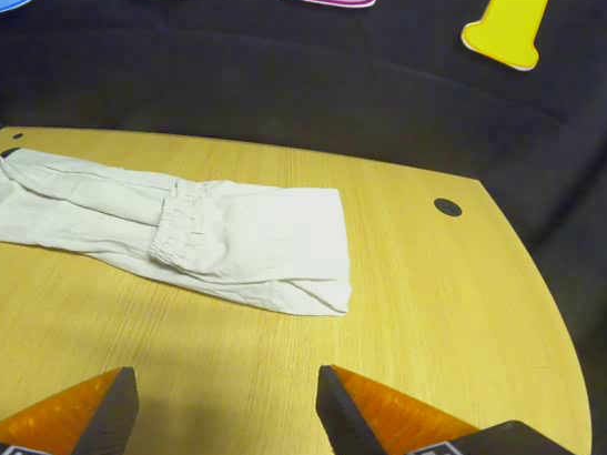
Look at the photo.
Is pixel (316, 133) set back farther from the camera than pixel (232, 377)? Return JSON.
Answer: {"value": true}
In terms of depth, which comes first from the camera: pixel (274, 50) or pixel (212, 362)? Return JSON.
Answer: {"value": "pixel (212, 362)"}
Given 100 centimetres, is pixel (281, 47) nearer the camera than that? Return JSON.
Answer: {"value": true}
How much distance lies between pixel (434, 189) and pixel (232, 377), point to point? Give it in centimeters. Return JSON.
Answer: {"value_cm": 55}
